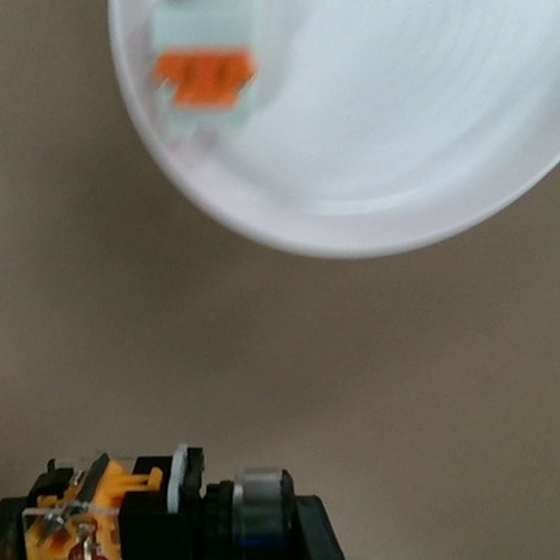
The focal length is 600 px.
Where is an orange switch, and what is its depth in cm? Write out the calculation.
Pixel: (207, 78)
Endpoints: (154, 78), (252, 78)
Size in pixels = 252 − 154 = 98 px
Real size ≈ 3.5 cm
Depth = focal length × real size / size in pixels = 600 × 3.5 / 98 = 21.4 cm
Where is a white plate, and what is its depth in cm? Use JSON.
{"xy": [441, 59], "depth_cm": 23.0}
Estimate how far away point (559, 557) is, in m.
0.40
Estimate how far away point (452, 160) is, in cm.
25.2
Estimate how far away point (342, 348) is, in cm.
31.5
